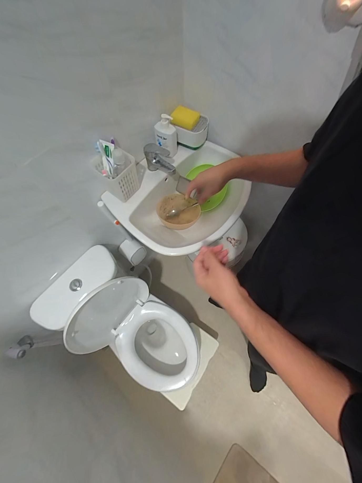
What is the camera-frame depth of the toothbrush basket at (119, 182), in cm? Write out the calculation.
Opposite edges: (97, 155), (126, 201)
True size parallel to the image plane: about 17.4 cm
Size in pixels = sqrt((126 - 97)^2 + (201 - 155)^2) = 54 px
Focal length: about 190 px
Distance from the camera = focal length * true size / size in pixels = 190 * 17.4 / 54 = 61.2 cm
